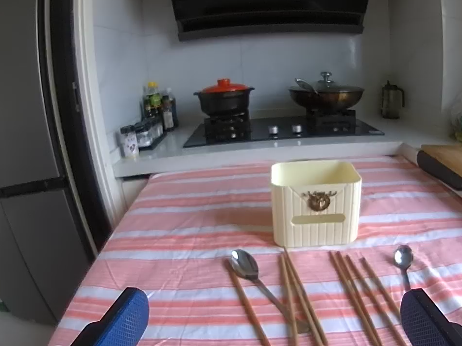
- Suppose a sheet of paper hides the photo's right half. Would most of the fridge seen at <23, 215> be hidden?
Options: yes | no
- no
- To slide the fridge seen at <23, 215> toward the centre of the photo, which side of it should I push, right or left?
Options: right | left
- left
